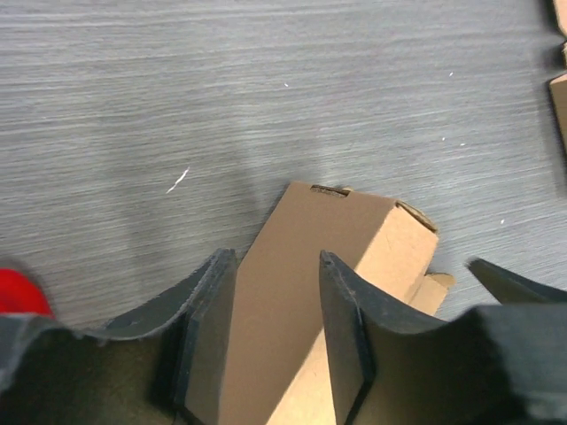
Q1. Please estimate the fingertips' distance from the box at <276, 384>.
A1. ~0.058 meters

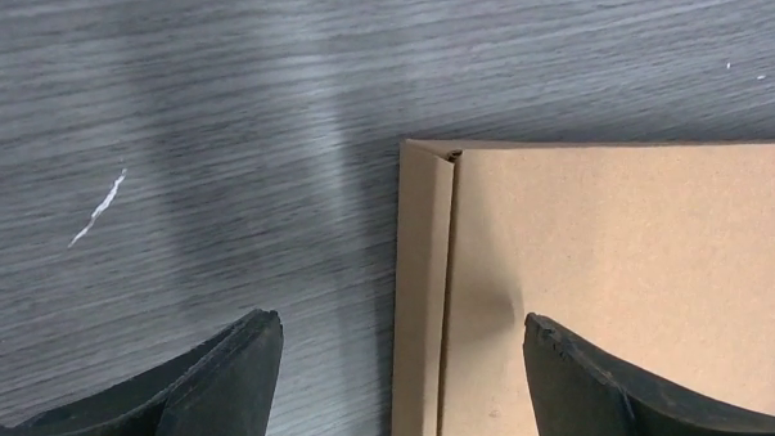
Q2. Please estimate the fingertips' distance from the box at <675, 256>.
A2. ~0.105 meters

